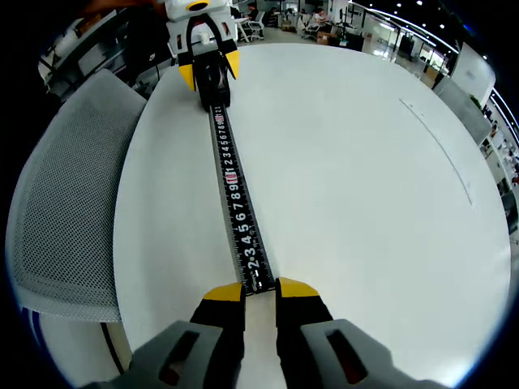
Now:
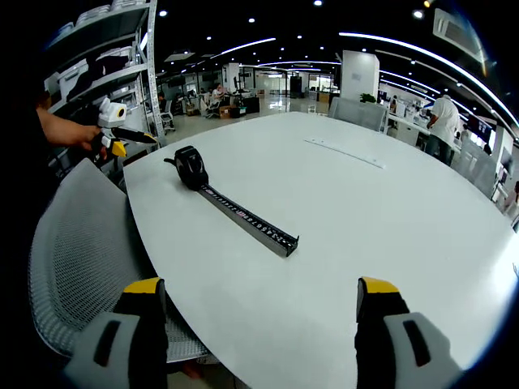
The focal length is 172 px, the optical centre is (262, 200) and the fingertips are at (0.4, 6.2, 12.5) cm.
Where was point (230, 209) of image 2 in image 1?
[222, 160]
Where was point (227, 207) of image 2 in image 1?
[221, 154]
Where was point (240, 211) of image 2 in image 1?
[232, 172]
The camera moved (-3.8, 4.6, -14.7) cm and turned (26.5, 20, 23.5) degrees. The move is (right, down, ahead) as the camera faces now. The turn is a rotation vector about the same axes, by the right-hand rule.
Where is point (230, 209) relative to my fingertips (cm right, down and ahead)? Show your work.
Match in image 1: (222, 160)
Lens distortion: small
Without the rotation = (222, 160) rotated by (-26.5, -20, -23.5) degrees = (151, 278)
Parallax in x = 151 - 230 = -79 px
Pixels from centre = 151 - 262 = -111 px
Depth = (focal length * move right - pixels from centre * move ahead) / parallax = (172 * (-3.8) - (-111) * (-14.7)) / (-79) = (-653.6 - 1631.7) / (-79) = -2285.3 / (-79) = 28.9 cm
Right of the camera = (x - centre x) * depth / focal length = (230 - 262) * 28.9 / 172 = -5.4 cm
Down from the camera = (y - centre y) * depth / focal length = (209 - 200) * 28.9 / 172 = 1.5 cm
Offset = (right, down, depth) - fingertips = (-5.4, 1.5, 28.9) - (0.4, 6.2, 12.5) = (-5.8, -4.7, 16.4) cm
Between the fingers? no
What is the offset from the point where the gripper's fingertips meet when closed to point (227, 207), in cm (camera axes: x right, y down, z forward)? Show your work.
Match in image 1: (221, 154)
Lens distortion: small
Without the rotation = (221, 154) rotated by (-26.5, -20, -23.5) degrees = (148, 271)
Parallax in x = 148 - 227 = -79 px
Pixels from centre = 148 - 262 = -114 px
Depth = (focal length * move right - pixels from centre * move ahead) / parallax = (172 * (-3.8) - (-114) * (-14.7)) / (-79) = (-653.6 - 1675.8) / (-79) = -2329.4 / (-79) = 29.5 cm
Right of the camera = (x - centre x) * depth / focal length = (227 - 262) * 29.5 / 172 = -6.0 cm
Down from the camera = (y - centre y) * depth / focal length = (207 - 200) * 29.5 / 172 = 1.2 cm
Offset = (right, down, depth) - fingertips = (-6.0, 1.2, 29.5) - (0.4, 6.2, 12.5) = (-6.4, -5.0, 17.0) cm
Between the fingers? no
